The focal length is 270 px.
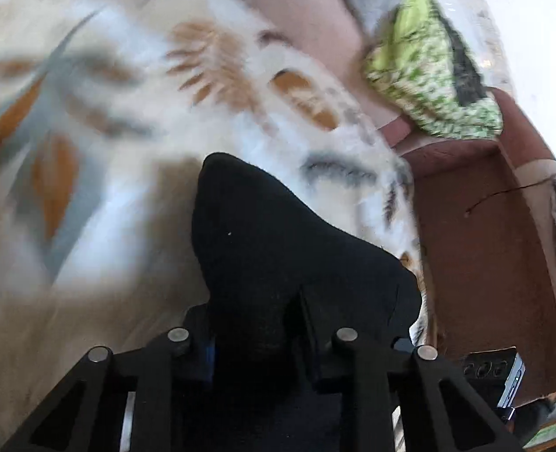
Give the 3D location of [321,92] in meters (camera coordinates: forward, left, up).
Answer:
(0.426, -0.079, 0.231)

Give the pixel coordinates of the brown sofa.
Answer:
[496, 242]

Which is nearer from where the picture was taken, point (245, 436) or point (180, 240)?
point (245, 436)

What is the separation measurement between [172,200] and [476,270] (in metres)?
0.674

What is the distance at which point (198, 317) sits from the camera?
0.312 ft

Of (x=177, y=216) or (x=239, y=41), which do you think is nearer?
(x=177, y=216)

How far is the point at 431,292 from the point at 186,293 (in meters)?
0.609

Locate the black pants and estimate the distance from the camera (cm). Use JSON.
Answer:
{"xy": [272, 251], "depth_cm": 12.3}

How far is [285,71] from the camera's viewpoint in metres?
0.337

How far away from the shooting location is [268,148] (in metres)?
0.240

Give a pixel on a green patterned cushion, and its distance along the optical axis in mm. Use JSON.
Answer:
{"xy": [430, 75], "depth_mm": 443}

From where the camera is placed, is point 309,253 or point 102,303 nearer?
point 102,303

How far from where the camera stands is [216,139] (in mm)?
191

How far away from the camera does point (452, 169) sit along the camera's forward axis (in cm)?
71.6

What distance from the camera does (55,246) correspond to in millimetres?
89

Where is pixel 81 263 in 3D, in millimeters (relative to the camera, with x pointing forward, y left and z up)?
(98, 87, -18)

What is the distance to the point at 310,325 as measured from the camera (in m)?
0.095

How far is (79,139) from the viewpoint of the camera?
10.8 cm

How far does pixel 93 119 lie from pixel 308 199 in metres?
0.203

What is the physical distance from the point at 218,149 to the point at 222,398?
0.527 ft
